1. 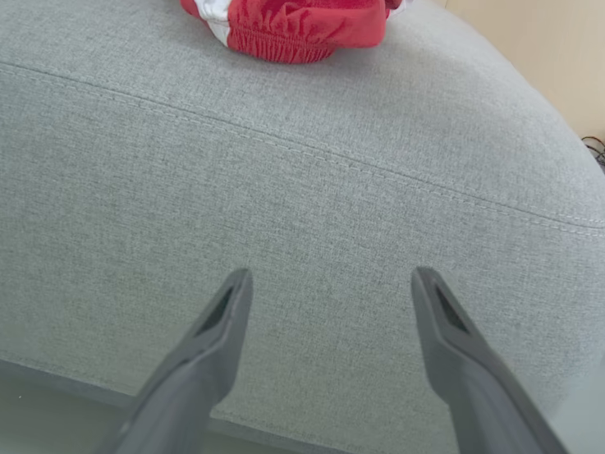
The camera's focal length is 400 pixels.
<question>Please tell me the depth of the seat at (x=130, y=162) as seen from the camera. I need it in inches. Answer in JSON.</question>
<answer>{"value_in": 8.3}</answer>
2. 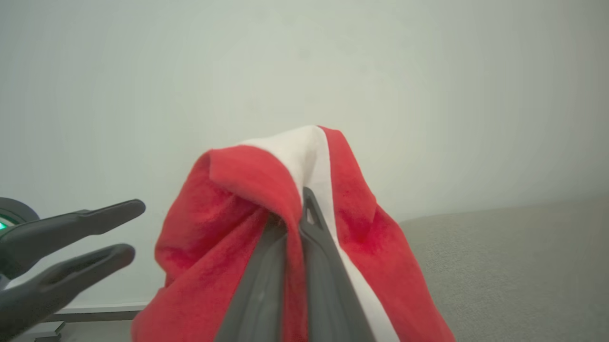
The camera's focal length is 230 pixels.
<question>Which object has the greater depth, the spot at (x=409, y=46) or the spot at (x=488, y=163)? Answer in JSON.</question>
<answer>{"value": "spot at (x=488, y=163)"}</answer>
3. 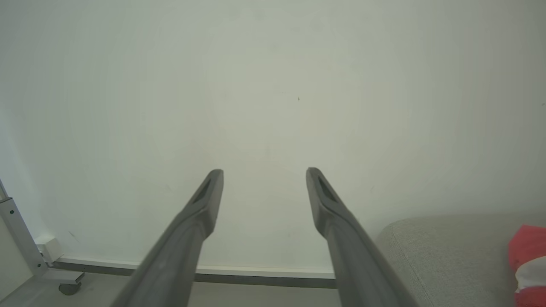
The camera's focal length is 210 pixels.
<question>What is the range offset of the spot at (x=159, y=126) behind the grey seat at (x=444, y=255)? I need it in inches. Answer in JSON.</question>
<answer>{"value_in": 9.1}</answer>
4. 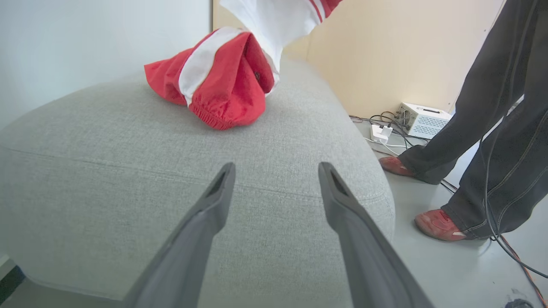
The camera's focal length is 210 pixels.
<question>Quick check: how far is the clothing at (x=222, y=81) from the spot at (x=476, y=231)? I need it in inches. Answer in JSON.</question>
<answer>{"value_in": 31.1}</answer>
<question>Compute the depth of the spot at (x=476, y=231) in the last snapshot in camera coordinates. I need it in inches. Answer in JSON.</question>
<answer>{"value_in": 22.9}</answer>
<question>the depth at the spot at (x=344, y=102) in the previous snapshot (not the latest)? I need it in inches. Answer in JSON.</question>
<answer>{"value_in": 18.3}</answer>
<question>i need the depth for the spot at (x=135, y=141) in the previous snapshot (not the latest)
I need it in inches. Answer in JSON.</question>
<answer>{"value_in": 22.4}</answer>
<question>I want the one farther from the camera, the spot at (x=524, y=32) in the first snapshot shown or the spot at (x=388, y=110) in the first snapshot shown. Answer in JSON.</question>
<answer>{"value": "spot at (x=524, y=32) in the first snapshot shown"}</answer>
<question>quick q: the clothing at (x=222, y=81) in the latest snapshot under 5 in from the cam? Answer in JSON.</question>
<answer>{"value": false}</answer>
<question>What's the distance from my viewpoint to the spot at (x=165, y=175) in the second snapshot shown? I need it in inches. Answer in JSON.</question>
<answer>{"value_in": 22.9}</answer>
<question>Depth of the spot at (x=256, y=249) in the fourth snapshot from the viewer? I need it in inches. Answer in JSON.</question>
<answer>{"value_in": 8.7}</answer>
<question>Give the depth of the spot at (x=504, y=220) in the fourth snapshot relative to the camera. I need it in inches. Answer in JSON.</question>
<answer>{"value_in": 22.0}</answer>
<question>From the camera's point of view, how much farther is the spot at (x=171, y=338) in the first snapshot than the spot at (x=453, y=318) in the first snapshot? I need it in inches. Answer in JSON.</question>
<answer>{"value_in": 5.4}</answer>
